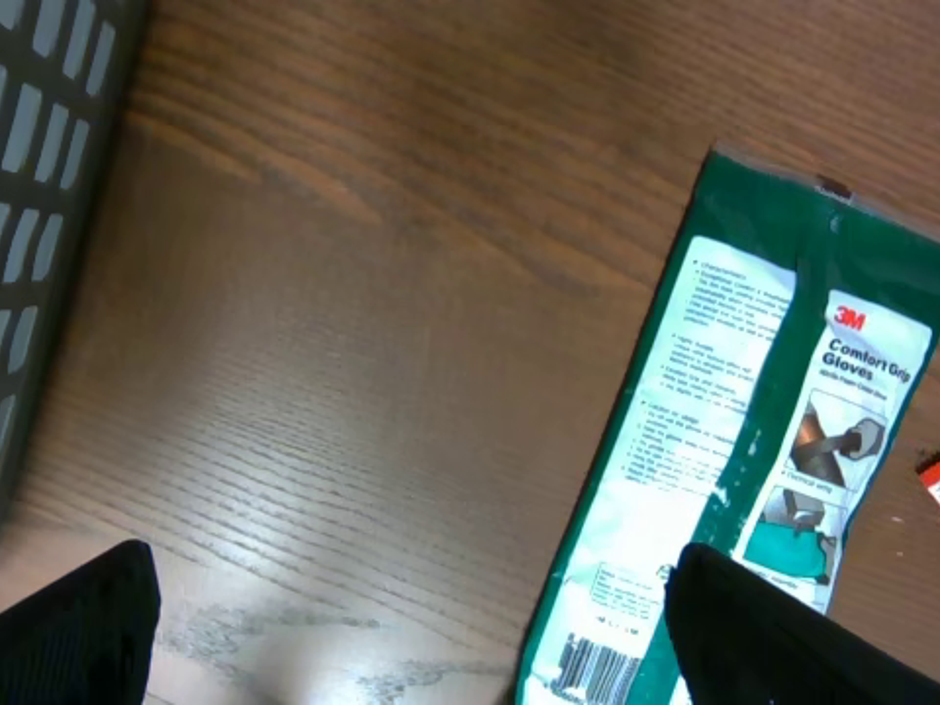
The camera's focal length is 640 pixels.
the packet at column 788, row 339 forward offset from the gripper tips along the gripper's axis: 0.193 meters
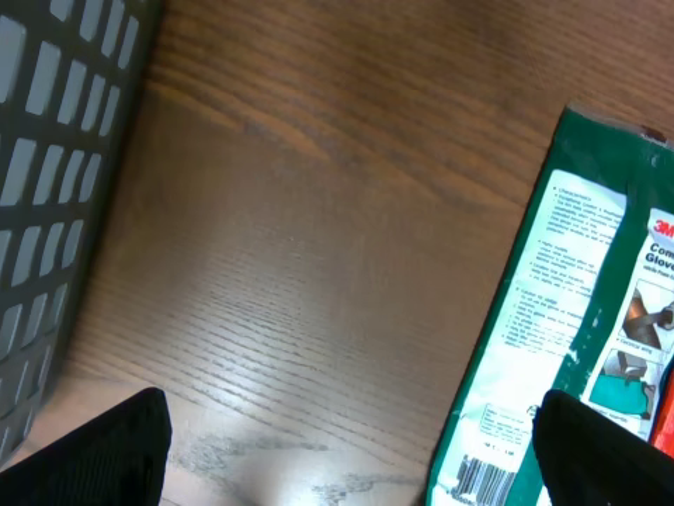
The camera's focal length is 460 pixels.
the green pack at column 628, row 225 forward offset from the gripper tips along the gripper's axis: 0.198 meters
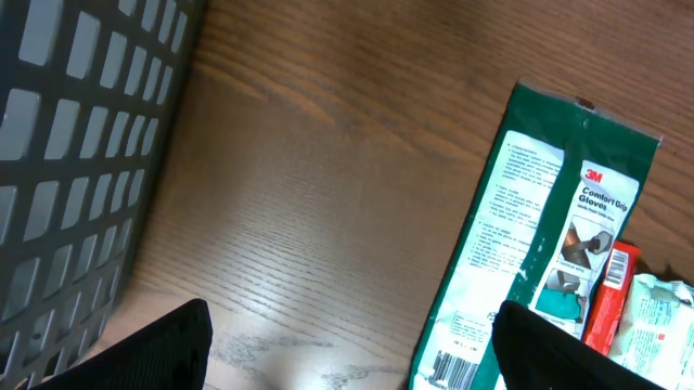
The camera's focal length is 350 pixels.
the grey basket at column 94, row 53 forward offset from the gripper tips along the gripper's axis: 0.093 meters
